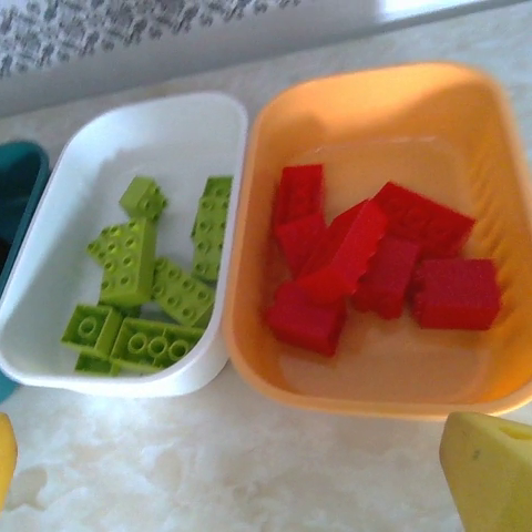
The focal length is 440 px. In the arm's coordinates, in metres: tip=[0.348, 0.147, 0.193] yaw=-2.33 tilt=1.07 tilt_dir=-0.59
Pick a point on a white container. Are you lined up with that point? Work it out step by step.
White container: pixel (185, 139)
Going straight down, the gripper lands at: (326, 509)
Error right in the image ≈ -0.081 m
Error up in the image ≈ 0.292 m
Image right, in the arm's axes = (cos(yaw), sin(yaw)) = (cos(-2.33), sin(-2.33)) = (-0.688, -0.725)
Image up, in the arm's axes = (-sin(yaw), cos(yaw)) = (0.725, -0.688)
Move = error right × image right + error up × image up = -0.081 × (-0.688, -0.725) + 0.292 × (0.725, -0.688) = (0.267, -0.142) m
Goal = tip + move = (0.348, 0.147) + (0.267, -0.142) = (0.615, 0.005) m
Distance to move = √(0.267² + (-0.142)²) = 0.302 m
Lined up (within 0.02 m)? 0.302 ≥ 0.02, so no
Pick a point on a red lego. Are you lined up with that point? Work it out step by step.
Red lego: pixel (456, 290)
Going straight down, the gripper lands at: (326, 509)
Error right in the image ≈ 0.090 m
Error up in the image ≈ 0.104 m
Image right, in the arm's axes = (cos(yaw), sin(yaw)) = (cos(-2.33), sin(-2.33)) = (-0.688, -0.725)
Image up, in the arm's axes = (-sin(yaw), cos(yaw)) = (0.725, -0.688)
Move = error right × image right + error up × image up = 0.090 × (-0.688, -0.725) + 0.104 × (0.725, -0.688) = (0.013, -0.137) m
Goal = tip + move = (0.348, 0.147) + (0.013, -0.137) = (0.361, 0.010) m
Distance to move = √(0.013² + (-0.137)²) = 0.138 m
Lined up (within 0.02 m)? 0.138 ≥ 0.02, so no
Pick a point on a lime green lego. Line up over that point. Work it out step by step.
Lime green lego: pixel (143, 200)
Going straight down, the gripper lands at: (326, 509)
Error right in the image ≈ -0.116 m
Error up in the image ≈ 0.228 m
Image right, in the arm's axes = (cos(yaw), sin(yaw)) = (cos(-2.33), sin(-2.33)) = (-0.688, -0.725)
Image up, in the arm's axes = (-sin(yaw), cos(yaw)) = (0.725, -0.688)
Move = error right × image right + error up × image up = -0.116 × (-0.688, -0.725) + 0.228 × (0.725, -0.688) = (0.245, -0.073) m
Goal = tip + move = (0.348, 0.147) + (0.245, -0.073) = (0.593, 0.074) m
Distance to move = √(0.245² + (-0.073)²) = 0.256 m
Lined up before the move (within 0.02 m)? 0.256 ≥ 0.02, so no
